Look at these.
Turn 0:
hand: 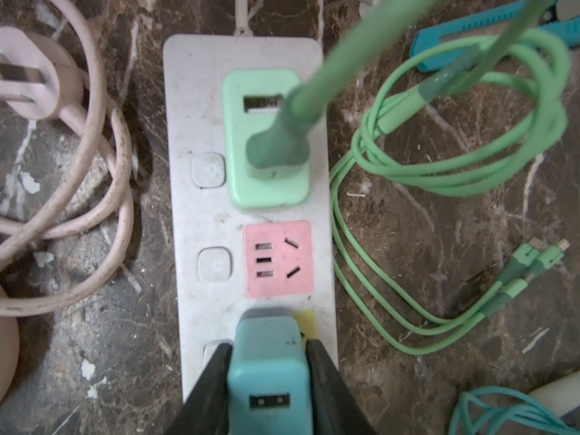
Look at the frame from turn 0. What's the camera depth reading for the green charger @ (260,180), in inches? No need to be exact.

3 inches

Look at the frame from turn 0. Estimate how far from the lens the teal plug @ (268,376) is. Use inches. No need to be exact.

3 inches

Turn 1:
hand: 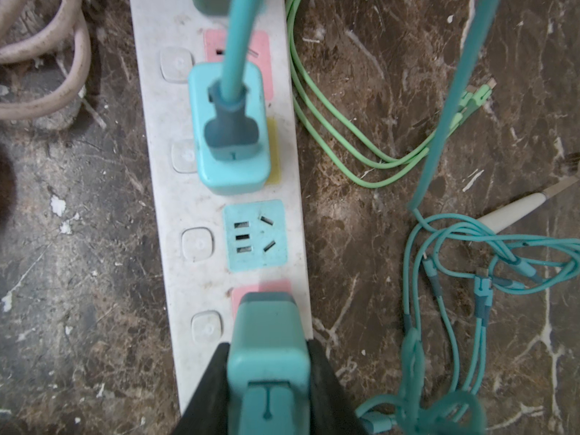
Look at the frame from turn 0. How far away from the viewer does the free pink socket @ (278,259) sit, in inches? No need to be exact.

5 inches

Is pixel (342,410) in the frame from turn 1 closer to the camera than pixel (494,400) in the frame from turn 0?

Yes

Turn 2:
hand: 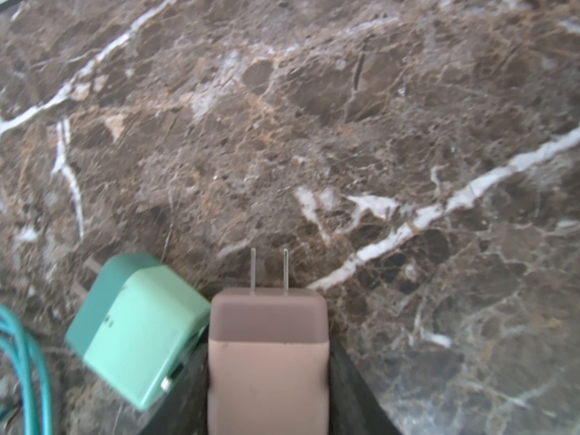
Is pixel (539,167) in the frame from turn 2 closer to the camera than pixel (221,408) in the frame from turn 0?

No

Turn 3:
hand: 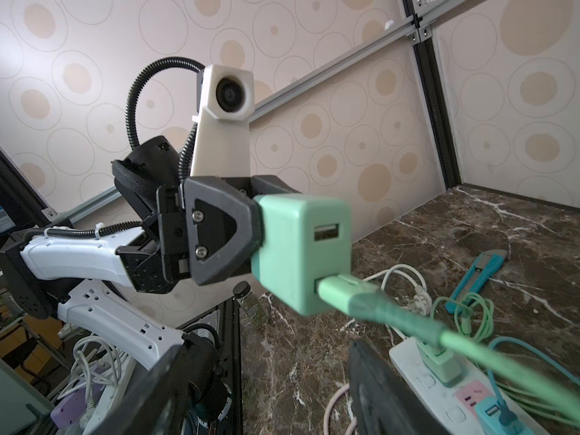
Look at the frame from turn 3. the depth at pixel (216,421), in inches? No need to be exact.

17 inches

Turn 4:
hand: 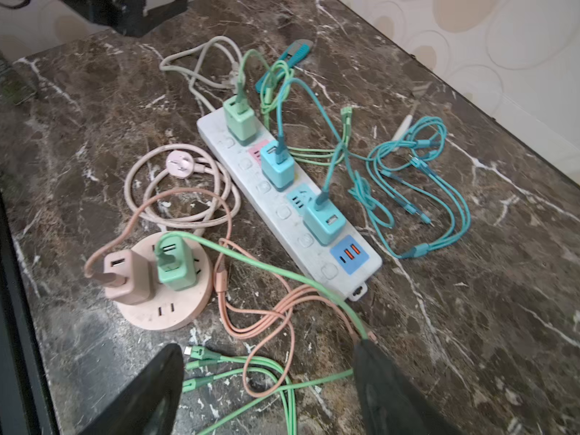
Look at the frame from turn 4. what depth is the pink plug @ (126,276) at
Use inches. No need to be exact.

8 inches

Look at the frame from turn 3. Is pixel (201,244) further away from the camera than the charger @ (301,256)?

Yes

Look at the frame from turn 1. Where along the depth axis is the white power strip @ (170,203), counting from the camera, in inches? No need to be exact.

5 inches

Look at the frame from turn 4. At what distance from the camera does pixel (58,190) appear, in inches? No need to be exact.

12 inches

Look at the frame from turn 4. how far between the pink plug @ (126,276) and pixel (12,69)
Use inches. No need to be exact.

16 inches

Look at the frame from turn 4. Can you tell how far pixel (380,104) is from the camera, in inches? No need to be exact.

17 inches

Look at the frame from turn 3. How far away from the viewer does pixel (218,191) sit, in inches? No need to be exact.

5 inches

